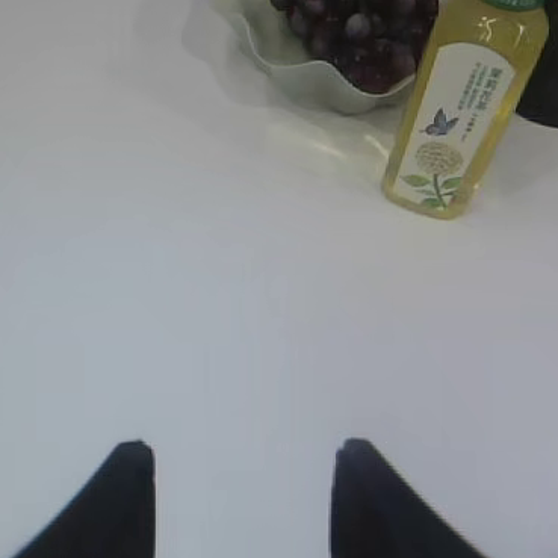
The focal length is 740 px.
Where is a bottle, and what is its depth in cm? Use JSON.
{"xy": [490, 32], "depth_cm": 40.0}
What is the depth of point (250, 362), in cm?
40.9
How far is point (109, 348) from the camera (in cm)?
40.9
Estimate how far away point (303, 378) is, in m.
0.405
